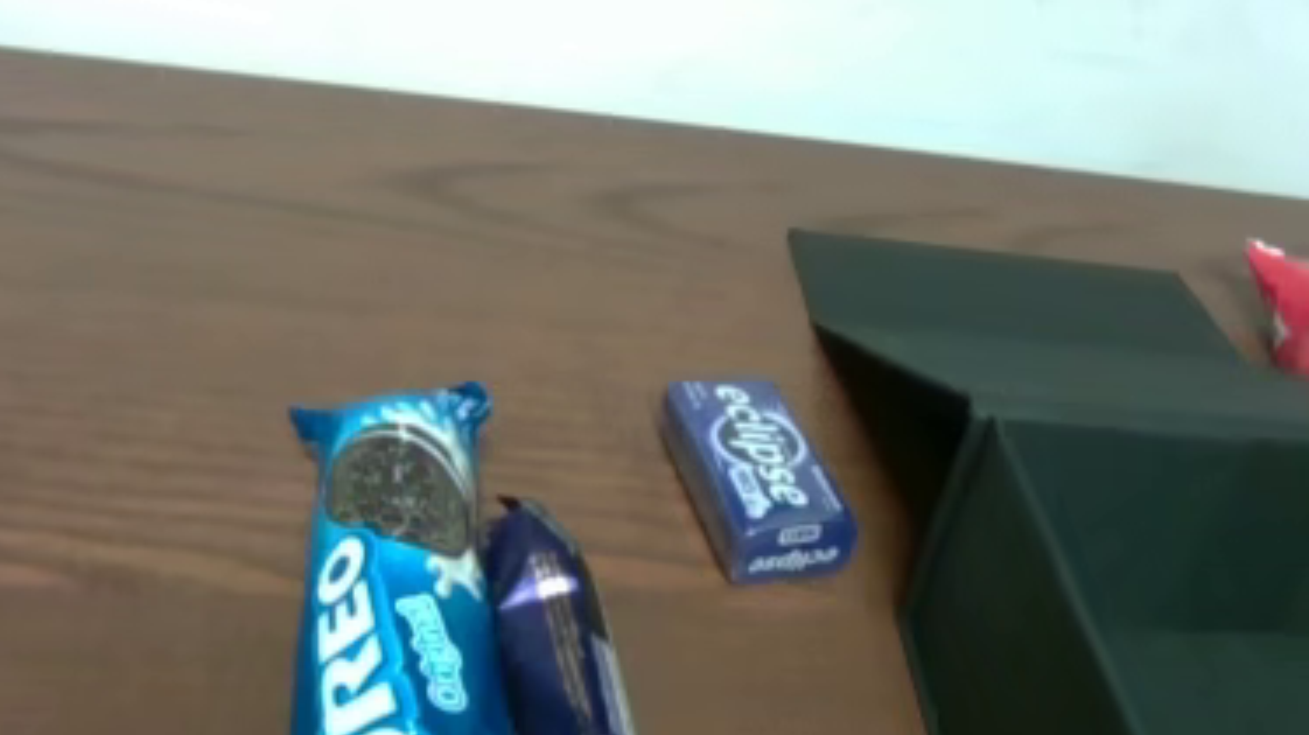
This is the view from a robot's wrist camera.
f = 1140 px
The small blue gum pack stays put; if you carried the Oreo packet there, would you move it right or left across the image? Answer: Right.
Is the gripper opening of 10 cm wide enough to fit around the small blue gum pack? Write 1 for yes and 0 for no. Answer: 1
For the Oreo packet to reach the small blue gum pack, which vertical direction in the image does it need to move? Answer: Up.
Which way, closer to the camera or farther from it, must the Oreo packet be carried to arrive at the small blue gum pack? Answer: Farther.
